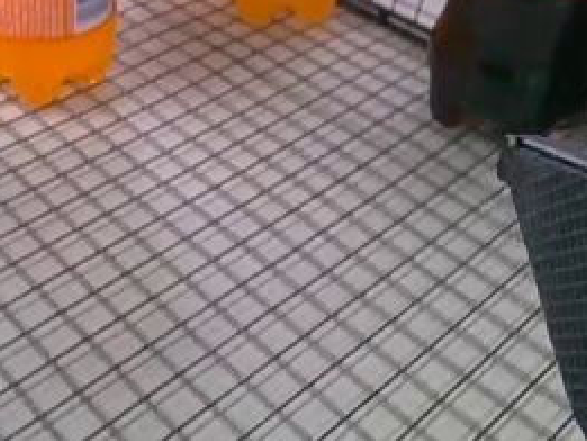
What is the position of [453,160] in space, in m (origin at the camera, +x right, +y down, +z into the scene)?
(0.057, -0.023, 0.342)

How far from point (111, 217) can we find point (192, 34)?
0.399 feet

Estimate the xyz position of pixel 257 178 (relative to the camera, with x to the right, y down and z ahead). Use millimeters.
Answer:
(-13, -15, 320)

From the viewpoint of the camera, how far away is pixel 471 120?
13.50 inches

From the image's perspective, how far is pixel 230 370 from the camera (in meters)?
0.26

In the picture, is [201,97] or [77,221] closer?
[77,221]

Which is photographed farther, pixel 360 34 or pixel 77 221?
pixel 360 34

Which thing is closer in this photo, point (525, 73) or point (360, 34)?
point (525, 73)

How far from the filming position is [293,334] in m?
0.27

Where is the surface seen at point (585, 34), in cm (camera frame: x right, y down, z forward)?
(9.5, -6.2, 31.1)

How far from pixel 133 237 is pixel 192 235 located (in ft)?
0.06

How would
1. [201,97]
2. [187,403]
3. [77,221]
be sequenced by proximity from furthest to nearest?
[201,97]
[77,221]
[187,403]

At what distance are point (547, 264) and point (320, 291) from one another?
18.6 cm

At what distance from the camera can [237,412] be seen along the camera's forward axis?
0.817 feet

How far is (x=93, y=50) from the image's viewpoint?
0.33 metres

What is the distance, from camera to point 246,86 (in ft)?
1.18

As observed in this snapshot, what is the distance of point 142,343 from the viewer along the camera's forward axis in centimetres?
26.0

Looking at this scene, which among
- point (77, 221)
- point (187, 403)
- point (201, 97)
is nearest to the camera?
point (187, 403)

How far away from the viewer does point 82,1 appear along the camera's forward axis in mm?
304

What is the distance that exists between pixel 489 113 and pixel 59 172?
0.507ft

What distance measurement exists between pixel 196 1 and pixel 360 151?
12.4cm

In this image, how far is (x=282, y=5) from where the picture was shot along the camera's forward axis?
386mm

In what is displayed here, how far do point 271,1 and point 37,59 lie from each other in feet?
0.38
